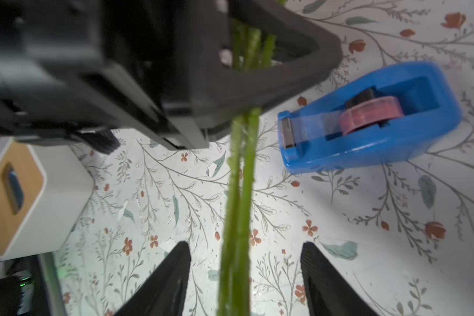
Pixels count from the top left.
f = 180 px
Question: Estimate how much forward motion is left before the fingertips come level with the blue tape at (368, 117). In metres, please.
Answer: 0.057 m.

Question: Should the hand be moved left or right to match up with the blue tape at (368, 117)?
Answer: Right.

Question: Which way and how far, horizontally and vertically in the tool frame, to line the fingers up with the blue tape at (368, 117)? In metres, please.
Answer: Right 0.082 m; up 0.051 m.

